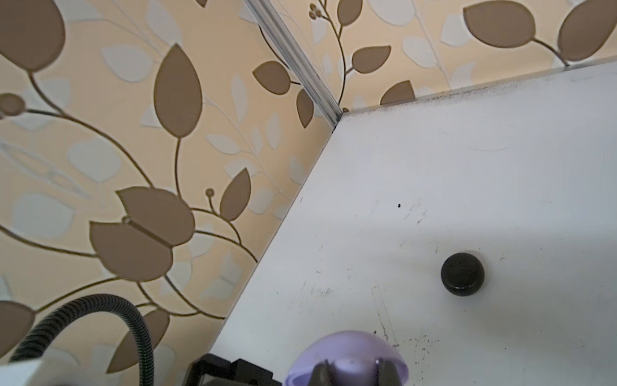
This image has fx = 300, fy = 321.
Q: Which has the lower depth value, the table at column 564, row 180 or the spot at column 400, row 88?
A: table at column 564, row 180
Q: Which has the lower depth value, the spot at column 564, row 151 or the spot at column 269, row 211?
A: spot at column 564, row 151
Q: Which has the lower depth value, the spot at column 22, row 58 or the spot at column 205, row 53?
A: spot at column 22, row 58
